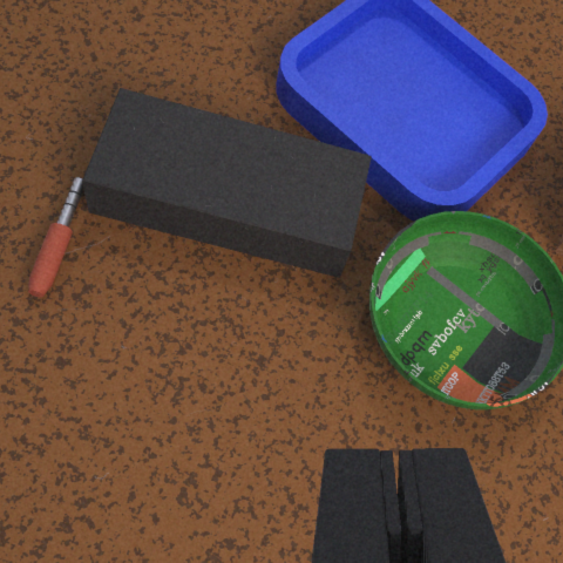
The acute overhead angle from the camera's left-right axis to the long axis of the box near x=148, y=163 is 13 deg.
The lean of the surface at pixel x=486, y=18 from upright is 90 deg.
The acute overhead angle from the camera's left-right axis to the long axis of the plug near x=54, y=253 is 78 deg.
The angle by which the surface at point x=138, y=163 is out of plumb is 90 deg.
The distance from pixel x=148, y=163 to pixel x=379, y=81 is 6.0 inches.
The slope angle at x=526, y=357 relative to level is 35 deg.
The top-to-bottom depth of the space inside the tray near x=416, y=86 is 0.6 inches.
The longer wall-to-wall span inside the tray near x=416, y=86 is 4.7 inches.
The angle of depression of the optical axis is 65 deg.
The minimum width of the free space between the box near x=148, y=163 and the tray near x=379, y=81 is 0.2 inches.
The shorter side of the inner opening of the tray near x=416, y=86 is 3.7 inches.
